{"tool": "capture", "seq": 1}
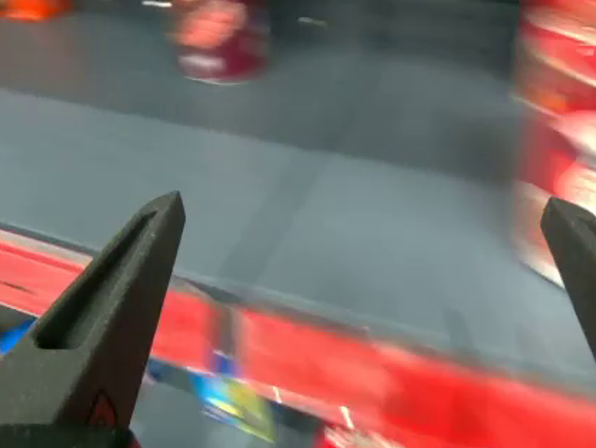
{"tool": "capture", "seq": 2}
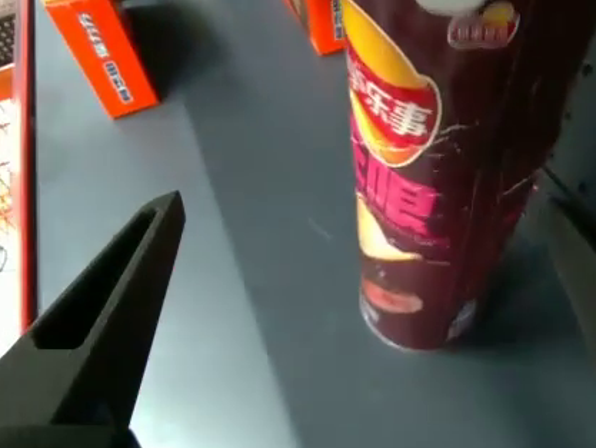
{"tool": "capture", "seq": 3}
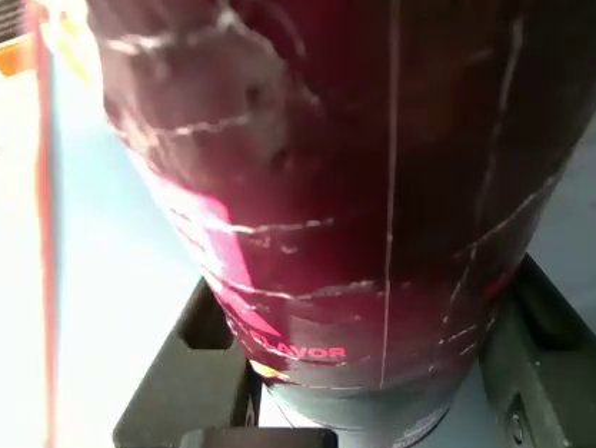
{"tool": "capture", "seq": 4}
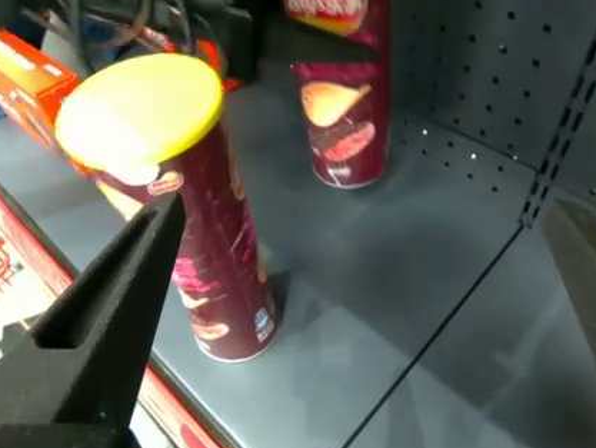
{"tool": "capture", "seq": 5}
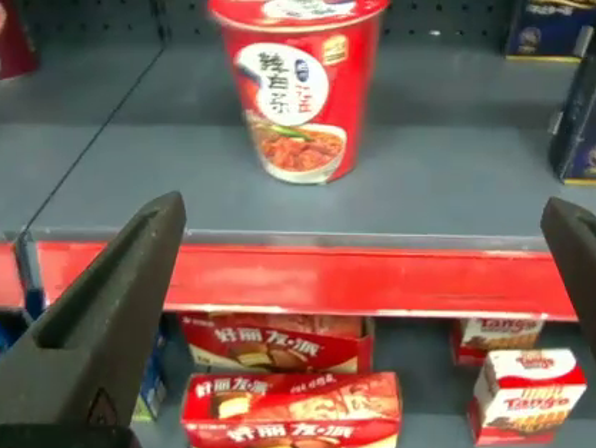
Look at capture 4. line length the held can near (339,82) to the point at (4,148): 17.3 inches.
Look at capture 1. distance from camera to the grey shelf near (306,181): 12.0 inches.
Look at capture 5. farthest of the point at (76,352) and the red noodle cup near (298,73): The red noodle cup near (298,73).
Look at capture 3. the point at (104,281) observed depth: 10.9 inches.
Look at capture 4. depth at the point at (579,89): 12.2 inches.
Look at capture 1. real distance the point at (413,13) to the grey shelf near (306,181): 8.6 inches.
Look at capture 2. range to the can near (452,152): 5.1 inches.
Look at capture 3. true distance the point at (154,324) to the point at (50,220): 4.3 inches.
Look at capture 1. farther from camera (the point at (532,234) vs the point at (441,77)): The point at (441,77).
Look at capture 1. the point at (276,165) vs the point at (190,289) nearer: The point at (190,289).
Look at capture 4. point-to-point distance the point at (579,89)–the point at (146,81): 11.1 inches.
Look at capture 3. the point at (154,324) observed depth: 10.1 inches.
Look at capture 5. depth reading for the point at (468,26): 19.3 inches.
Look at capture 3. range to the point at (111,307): 10.5 inches.
